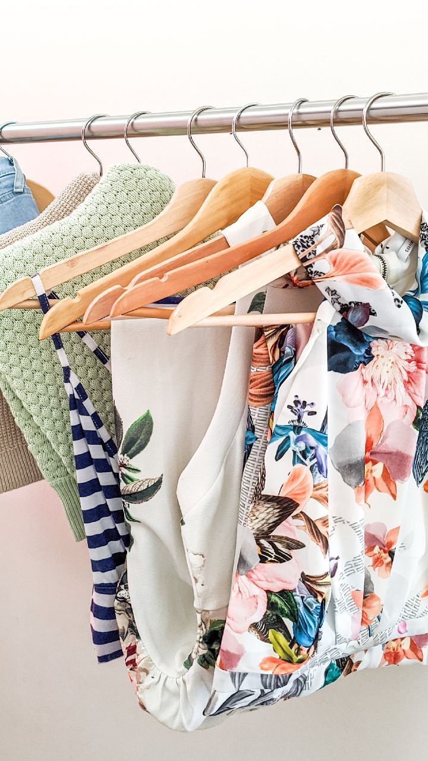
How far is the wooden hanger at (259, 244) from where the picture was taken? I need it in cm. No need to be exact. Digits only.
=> 91
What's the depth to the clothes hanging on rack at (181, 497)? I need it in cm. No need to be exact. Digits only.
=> 96
